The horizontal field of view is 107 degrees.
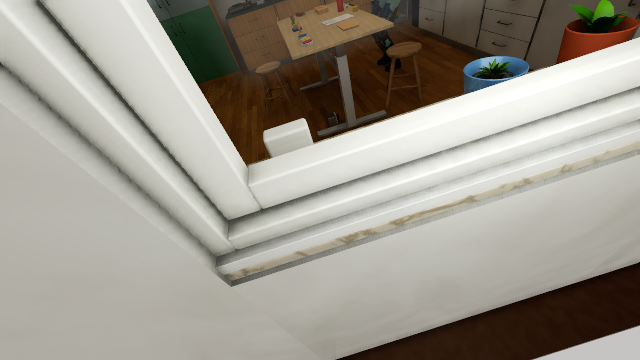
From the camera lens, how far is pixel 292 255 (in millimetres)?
446

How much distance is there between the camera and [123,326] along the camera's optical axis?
46.8 centimetres

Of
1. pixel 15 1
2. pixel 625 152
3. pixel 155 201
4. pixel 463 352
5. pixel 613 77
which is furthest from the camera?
pixel 463 352

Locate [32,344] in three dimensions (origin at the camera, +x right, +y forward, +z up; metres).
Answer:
(-0.529, 0.442, -0.303)

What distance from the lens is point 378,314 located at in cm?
74.4

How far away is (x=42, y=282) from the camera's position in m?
0.340

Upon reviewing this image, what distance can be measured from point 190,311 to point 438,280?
0.613m

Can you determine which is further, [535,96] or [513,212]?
[513,212]

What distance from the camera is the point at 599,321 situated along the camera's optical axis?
2.991ft

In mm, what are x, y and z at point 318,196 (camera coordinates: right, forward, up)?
(-3, 428, -29)

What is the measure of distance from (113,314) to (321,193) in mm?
433

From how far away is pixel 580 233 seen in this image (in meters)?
0.650

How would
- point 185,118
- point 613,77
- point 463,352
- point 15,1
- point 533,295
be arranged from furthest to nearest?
point 533,295
point 463,352
point 613,77
point 185,118
point 15,1

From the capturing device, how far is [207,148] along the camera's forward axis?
0.326m

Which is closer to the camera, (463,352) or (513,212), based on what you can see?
(513,212)

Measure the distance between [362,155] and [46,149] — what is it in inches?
14.40

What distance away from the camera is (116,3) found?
0.215 m

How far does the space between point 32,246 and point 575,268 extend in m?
1.418

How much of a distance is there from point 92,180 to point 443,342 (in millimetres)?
1229

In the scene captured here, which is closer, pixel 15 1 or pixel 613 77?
pixel 15 1

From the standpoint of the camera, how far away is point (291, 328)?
0.667 metres

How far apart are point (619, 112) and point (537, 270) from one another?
1.966 feet

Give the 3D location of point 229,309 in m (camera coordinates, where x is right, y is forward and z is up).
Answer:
(-0.194, 0.514, -0.277)
